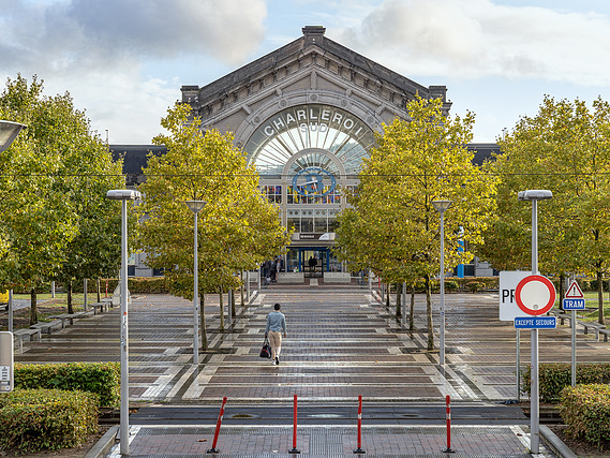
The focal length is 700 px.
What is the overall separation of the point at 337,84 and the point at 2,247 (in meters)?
41.3

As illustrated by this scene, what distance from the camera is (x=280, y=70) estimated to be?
2287 inches

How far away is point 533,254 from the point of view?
45.5ft

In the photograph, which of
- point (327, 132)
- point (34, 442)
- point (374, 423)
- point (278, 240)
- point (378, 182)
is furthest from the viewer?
point (327, 132)

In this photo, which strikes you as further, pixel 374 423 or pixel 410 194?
pixel 410 194

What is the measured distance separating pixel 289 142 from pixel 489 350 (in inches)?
1435

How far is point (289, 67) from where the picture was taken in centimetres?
5821

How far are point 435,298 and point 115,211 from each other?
23.7 m

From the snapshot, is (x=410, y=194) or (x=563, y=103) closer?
(x=410, y=194)

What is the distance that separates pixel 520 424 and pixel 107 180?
25.4 metres

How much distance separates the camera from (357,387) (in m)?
19.5

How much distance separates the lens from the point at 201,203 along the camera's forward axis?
901 inches

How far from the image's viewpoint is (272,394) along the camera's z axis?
18.7 metres

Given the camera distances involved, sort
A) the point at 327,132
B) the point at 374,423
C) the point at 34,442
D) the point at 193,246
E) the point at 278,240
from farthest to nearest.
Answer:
the point at 327,132 → the point at 278,240 → the point at 193,246 → the point at 374,423 → the point at 34,442

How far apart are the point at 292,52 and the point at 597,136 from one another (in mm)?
32523

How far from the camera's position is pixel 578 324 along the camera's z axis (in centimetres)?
3186

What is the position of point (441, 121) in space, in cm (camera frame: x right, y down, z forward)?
(523, -412, 2676)

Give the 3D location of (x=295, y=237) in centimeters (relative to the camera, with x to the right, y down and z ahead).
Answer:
(-84, 75, 6071)

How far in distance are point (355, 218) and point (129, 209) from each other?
37.6 ft

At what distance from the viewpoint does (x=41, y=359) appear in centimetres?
2405

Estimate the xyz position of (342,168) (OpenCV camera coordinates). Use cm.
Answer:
(323, -517, 5987)

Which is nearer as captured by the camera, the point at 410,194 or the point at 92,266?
the point at 410,194

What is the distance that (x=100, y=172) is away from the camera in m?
34.3
